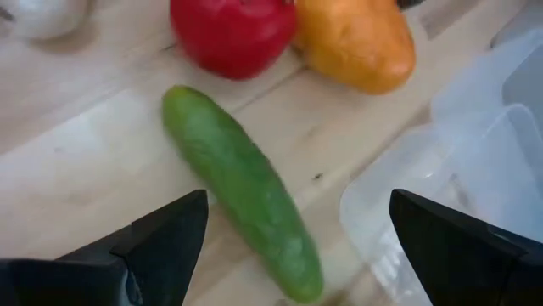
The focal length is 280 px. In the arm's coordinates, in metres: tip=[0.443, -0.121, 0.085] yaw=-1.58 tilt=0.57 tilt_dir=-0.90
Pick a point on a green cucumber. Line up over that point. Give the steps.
Green cucumber: pixel (242, 182)
Where the gripper would land: (252, 190)
Offset right in the picture ≈ -0.006 m
Offset up in the picture ≈ 0.005 m
Picture right, in the arm's axes = (cos(yaw), sin(yaw)) = (cos(-1.58), sin(-1.58)) = (-0.009, -1.000)
Picture up, in the arm's axes = (-sin(yaw), cos(yaw)) = (1.000, -0.009)
Move = offset right · picture right + offset up · picture up = -0.006 · (-0.009, -1.000) + 0.005 · (1.000, -0.009) = (0.005, 0.006) m
New position = tip + move = (0.443, -0.121) + (0.005, 0.006) = (0.448, -0.115) m
Distance to move = √(0.005² + 0.006²) = 0.008 m
Lined up before the move (within 0.02 m)? 0.008 < 0.02, so yes
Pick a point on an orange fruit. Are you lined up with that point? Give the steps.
Orange fruit: pixel (356, 42)
Where the gripper would land: (252, 190)
Offset right in the picture ≈ 0.061 m
Offset up in the picture ≈ 0.089 m
Picture right, in the arm's axes = (cos(yaw), sin(yaw)) = (cos(-1.58), sin(-1.58)) = (-0.009, -1.000)
Picture up, in the arm's axes = (-sin(yaw), cos(yaw)) = (1.000, -0.009)
Move = offset right · picture right + offset up · picture up = 0.061 · (-0.009, -1.000) + 0.089 · (1.000, -0.009) = (0.088, -0.062) m
New position = tip + move = (0.443, -0.121) + (0.088, -0.062) = (0.531, -0.183) m
Distance to move = √(0.088² + (-0.062)²) = 0.108 m
Lined up (within 0.02 m)? 0.108 ≥ 0.02, so no
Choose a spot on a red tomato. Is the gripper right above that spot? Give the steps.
Red tomato: pixel (231, 33)
Where the gripper would land: (252, 190)
Offset right in the picture ≈ -0.018 m
Offset up in the picture ≈ 0.078 m
Picture right, in the arm's axes = (cos(yaw), sin(yaw)) = (cos(-1.58), sin(-1.58)) = (-0.009, -1.000)
Picture up, in the arm's axes = (-sin(yaw), cos(yaw)) = (1.000, -0.009)
Move = offset right · picture right + offset up · picture up = -0.018 · (-0.009, -1.000) + 0.078 · (1.000, -0.009) = (0.078, 0.017) m
New position = tip + move = (0.443, -0.121) + (0.078, 0.017) = (0.521, -0.104) m
Distance to move = √(0.078² + 0.017²) = 0.080 m
Lined up (within 0.02 m)? 0.080 ≥ 0.02, so no
